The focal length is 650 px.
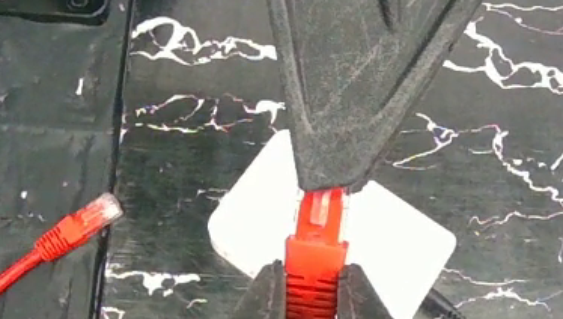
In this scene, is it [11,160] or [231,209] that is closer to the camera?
[231,209]

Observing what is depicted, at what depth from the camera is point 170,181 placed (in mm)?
336

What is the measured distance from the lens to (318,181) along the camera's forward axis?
131 millimetres

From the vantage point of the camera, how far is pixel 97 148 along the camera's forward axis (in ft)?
1.124

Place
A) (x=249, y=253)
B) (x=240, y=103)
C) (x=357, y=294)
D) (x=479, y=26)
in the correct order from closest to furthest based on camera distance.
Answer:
(x=357, y=294)
(x=249, y=253)
(x=240, y=103)
(x=479, y=26)

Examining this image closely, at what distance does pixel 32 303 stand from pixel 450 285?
0.204 metres

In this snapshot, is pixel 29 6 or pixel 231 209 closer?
pixel 231 209

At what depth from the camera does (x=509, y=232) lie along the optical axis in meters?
0.336

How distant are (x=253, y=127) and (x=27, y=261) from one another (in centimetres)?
12.9

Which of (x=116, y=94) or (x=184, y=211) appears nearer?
(x=184, y=211)

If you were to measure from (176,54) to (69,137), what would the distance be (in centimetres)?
7.2

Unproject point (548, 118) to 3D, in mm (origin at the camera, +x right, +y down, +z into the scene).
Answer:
(152, -23, 362)

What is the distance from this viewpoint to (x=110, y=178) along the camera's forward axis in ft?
1.108

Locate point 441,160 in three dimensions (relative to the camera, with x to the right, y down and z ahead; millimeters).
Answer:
(87, 1, 349)

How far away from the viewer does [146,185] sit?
33.4 centimetres

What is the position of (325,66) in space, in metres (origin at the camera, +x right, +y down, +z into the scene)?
(0.009, -0.018, 0.129)

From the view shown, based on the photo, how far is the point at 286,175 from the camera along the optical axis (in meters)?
0.315

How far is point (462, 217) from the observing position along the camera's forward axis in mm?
338

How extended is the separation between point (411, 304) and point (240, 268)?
8.3 cm

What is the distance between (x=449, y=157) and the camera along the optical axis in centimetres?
35.0

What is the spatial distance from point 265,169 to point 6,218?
0.130m

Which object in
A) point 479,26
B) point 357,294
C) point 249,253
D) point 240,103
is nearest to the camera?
point 357,294
